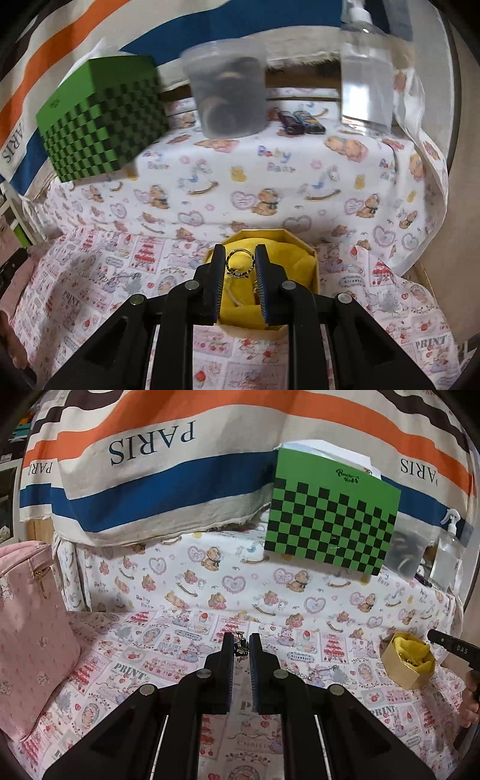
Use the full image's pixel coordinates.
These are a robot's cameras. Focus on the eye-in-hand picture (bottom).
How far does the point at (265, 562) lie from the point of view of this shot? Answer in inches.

10.2 in

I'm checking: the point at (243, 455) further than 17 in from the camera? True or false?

False

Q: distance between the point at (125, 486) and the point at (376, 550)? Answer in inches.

14.1 in

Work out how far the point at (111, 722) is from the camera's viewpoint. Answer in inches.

1.6 in

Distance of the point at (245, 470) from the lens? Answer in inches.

8.8 in

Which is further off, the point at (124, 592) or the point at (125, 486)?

The point at (124, 592)

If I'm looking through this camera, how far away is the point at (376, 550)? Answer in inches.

7.7 in

